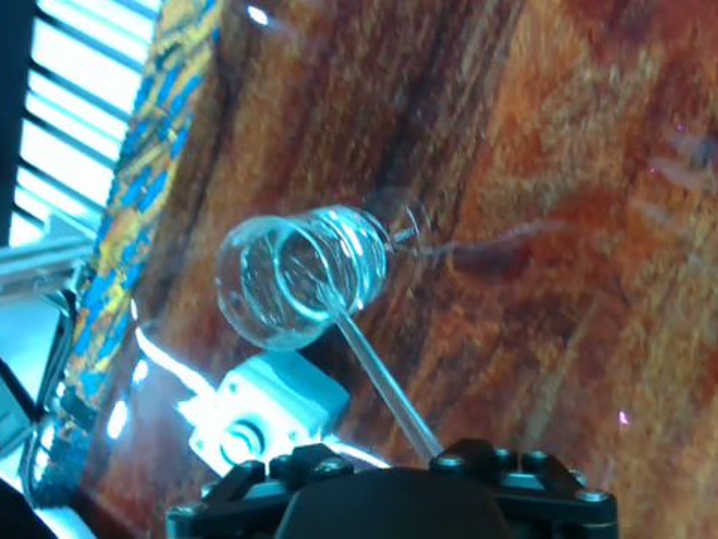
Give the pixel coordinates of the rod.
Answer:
(377, 373)

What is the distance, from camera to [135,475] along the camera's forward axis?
1.998ft

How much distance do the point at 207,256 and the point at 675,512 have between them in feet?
1.263

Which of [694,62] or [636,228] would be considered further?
[636,228]

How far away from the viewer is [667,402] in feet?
1.399

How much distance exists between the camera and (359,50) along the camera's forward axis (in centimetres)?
46.1

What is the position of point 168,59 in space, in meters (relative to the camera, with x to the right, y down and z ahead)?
(-0.142, -0.157, 0.518)

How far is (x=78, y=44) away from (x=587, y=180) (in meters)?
0.403

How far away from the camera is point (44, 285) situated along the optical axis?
20.53 inches

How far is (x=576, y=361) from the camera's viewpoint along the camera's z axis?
17.50 inches

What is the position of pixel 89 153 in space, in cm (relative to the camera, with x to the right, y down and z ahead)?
(-21.8, -9.4, 56.4)

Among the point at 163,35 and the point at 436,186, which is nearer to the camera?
the point at 436,186

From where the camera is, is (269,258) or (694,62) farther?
(269,258)

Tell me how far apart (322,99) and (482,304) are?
182mm

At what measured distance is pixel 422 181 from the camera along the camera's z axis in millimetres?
462

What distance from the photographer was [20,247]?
0.516m

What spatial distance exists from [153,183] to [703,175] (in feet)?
1.299

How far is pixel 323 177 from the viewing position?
489 mm
